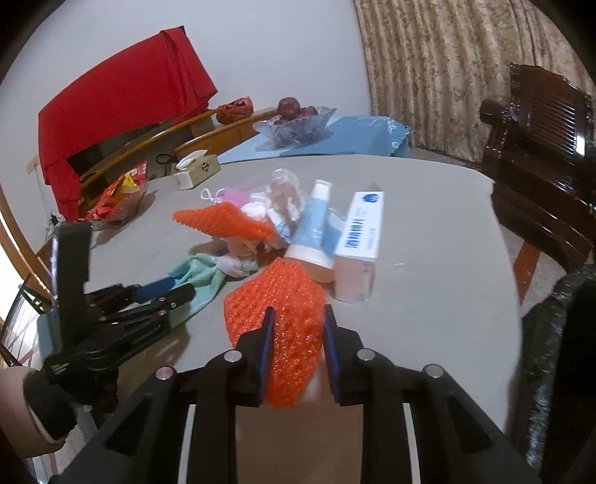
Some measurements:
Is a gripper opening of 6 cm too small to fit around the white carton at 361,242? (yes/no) No
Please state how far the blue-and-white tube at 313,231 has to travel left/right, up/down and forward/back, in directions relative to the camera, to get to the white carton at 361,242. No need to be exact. Right: 4 cm, down: 1 cm, back: 2 cm
